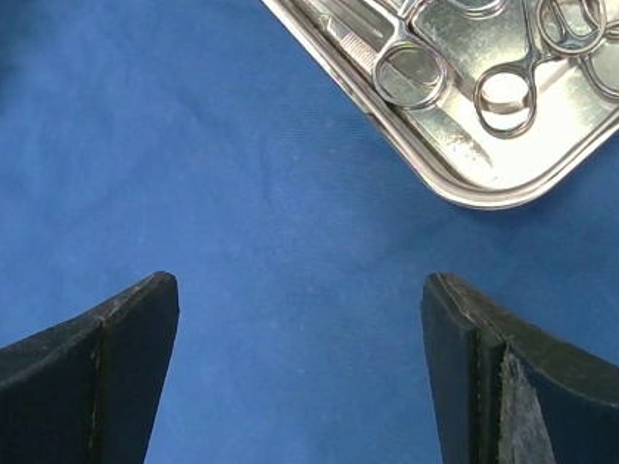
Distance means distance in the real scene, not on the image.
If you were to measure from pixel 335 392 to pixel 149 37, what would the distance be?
0.634 feet

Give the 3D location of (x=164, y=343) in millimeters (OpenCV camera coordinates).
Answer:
(-34, 26, 139)

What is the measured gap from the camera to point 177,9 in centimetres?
28.3

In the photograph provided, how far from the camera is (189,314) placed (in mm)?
277

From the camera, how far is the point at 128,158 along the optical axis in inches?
11.51

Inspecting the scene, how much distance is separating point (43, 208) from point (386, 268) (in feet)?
0.628

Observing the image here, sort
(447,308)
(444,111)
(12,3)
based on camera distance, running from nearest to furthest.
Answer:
1. (447,308)
2. (444,111)
3. (12,3)

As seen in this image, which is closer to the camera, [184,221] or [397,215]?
[397,215]

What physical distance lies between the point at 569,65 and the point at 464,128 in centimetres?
4.5

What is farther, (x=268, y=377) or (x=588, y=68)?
(x=268, y=377)

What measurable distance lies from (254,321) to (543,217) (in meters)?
0.131

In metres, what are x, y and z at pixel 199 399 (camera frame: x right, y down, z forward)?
(-0.051, 0.078, 0.273)

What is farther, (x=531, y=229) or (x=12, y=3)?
(x=12, y=3)

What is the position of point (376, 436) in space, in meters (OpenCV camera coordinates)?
(0.028, 0.084, 0.239)

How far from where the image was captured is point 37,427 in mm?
78

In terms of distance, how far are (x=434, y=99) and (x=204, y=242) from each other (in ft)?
0.404

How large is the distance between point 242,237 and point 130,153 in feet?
0.252

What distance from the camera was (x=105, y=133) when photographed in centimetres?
29.8

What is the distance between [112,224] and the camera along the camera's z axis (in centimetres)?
29.6

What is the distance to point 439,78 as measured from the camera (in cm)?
23.2

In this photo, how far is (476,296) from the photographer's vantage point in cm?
11.9

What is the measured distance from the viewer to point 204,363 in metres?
0.273

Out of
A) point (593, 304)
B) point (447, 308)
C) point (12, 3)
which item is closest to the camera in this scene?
point (447, 308)
